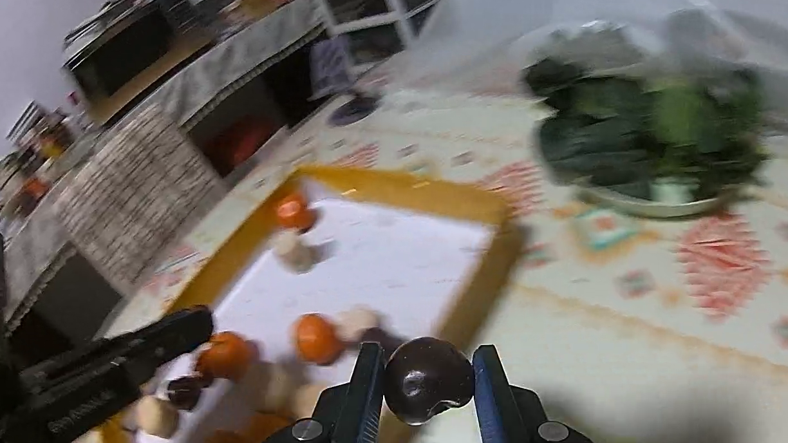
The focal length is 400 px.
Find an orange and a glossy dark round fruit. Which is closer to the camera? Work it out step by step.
Orange: pixel (317, 341), depth ≈ 23.8 cm
Glossy dark round fruit: pixel (428, 376), depth ≈ 10.9 cm
Comparison: 10.9 < 23.8
Answer: glossy dark round fruit
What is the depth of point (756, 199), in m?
0.23
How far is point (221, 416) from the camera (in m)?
0.25
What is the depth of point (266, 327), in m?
0.29
